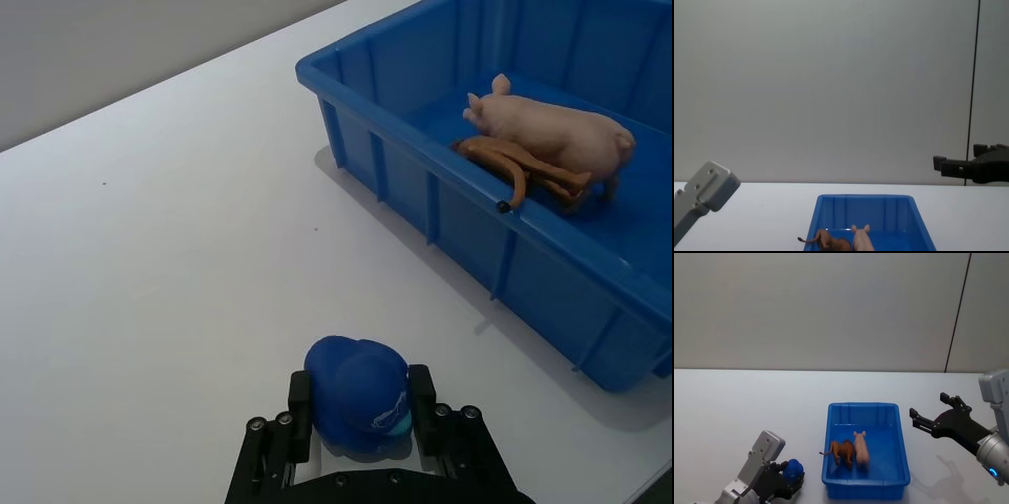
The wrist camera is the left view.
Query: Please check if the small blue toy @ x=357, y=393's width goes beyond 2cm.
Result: yep
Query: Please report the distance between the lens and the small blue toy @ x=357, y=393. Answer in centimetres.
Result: 15
